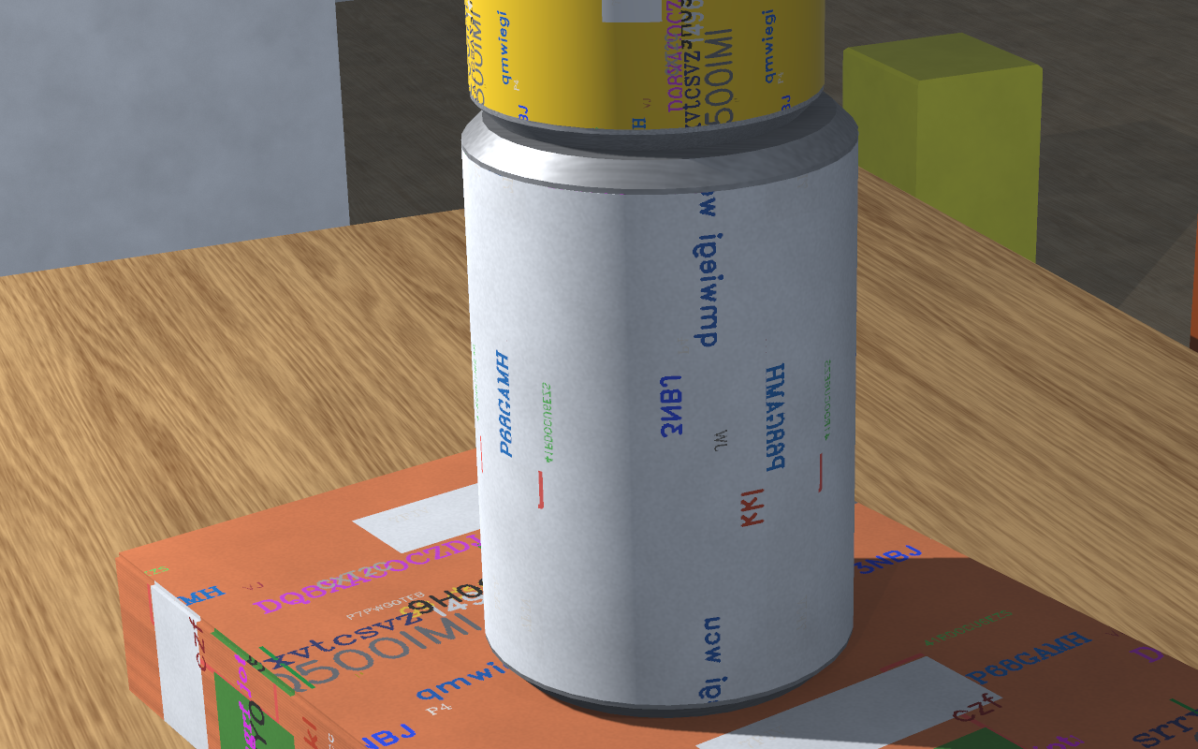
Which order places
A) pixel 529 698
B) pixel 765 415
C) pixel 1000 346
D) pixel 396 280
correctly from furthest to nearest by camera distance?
pixel 396 280 → pixel 1000 346 → pixel 529 698 → pixel 765 415

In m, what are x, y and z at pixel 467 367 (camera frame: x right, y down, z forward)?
(-0.039, -0.002, 0.748)

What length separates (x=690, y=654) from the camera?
18.51 inches

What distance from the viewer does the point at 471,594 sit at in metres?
0.53

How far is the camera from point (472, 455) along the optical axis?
1.969 ft

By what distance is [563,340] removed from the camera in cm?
45.2

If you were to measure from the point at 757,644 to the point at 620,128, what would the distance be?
10.3 centimetres

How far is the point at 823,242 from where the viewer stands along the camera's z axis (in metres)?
0.46

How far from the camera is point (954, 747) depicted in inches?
18.36

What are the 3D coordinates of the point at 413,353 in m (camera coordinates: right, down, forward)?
(-0.056, -0.006, 0.760)

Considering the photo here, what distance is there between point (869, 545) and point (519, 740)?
0.359 ft

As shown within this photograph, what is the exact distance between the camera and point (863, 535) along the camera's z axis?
1.814ft

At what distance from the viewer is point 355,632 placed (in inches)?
20.32

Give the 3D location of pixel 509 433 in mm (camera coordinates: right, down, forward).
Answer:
(-17, 11, 469)

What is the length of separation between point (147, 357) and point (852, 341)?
0.34 meters

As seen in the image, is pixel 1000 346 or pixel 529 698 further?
pixel 1000 346

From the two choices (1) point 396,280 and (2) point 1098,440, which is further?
(1) point 396,280

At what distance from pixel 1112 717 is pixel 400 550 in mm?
162

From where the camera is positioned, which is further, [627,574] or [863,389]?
[863,389]

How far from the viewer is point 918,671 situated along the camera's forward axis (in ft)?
1.62

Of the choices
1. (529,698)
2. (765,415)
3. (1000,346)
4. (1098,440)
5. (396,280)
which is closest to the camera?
(765,415)

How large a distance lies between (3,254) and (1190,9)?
2.92m

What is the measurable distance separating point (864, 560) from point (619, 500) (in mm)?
99
